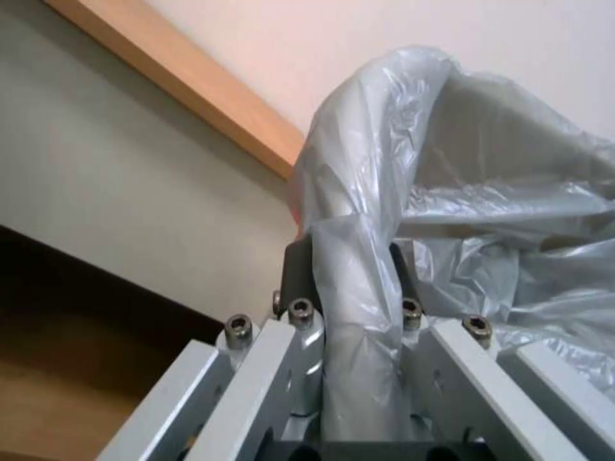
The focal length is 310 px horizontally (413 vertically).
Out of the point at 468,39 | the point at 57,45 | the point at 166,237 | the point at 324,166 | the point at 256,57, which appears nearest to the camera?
the point at 324,166

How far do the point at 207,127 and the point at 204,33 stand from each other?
33.8cm

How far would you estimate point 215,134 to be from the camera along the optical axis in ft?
0.896

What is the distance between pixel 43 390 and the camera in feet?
1.340

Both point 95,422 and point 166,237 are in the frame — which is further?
point 95,422

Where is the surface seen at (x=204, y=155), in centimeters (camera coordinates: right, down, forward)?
(-9.2, -4.9, 27.9)

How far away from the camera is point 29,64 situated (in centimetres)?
22.4

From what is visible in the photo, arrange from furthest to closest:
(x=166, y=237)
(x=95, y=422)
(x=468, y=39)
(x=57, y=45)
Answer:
1. (x=468, y=39)
2. (x=95, y=422)
3. (x=166, y=237)
4. (x=57, y=45)

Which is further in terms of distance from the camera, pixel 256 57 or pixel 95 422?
pixel 256 57

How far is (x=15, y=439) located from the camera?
361 millimetres

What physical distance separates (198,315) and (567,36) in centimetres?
93.3

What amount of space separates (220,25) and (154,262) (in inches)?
14.77

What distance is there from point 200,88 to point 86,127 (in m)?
0.091

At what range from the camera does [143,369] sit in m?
0.519

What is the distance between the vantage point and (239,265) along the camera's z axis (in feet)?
1.069

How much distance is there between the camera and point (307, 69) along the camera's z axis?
60.3 centimetres

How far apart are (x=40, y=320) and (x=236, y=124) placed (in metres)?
0.434

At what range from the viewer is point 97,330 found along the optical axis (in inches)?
20.23

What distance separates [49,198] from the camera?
25.4 cm

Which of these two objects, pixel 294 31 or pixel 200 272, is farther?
pixel 294 31

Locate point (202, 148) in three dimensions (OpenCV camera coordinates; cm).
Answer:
(-9.3, -5.4, 27.6)

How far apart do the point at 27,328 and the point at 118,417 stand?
165 mm

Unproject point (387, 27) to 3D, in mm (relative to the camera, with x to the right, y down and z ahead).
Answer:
(157, -300, 619)
